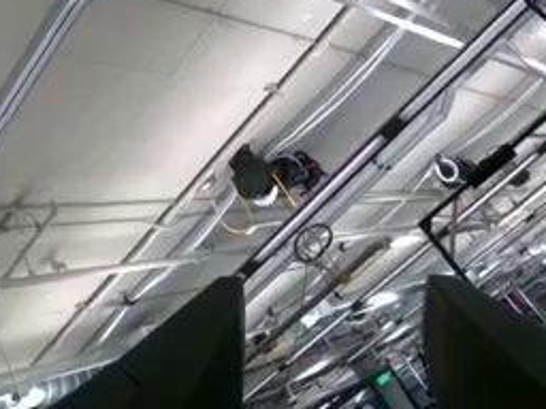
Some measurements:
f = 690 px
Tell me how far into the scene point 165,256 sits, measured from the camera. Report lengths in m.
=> Around 3.276 m.
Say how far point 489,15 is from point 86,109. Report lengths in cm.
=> About 176.1 cm.
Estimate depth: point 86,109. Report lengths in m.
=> Maybe 2.256 m.
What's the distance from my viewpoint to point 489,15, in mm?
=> Its depth is about 2945 mm.
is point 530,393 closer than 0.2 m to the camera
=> yep
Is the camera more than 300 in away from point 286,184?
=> nope
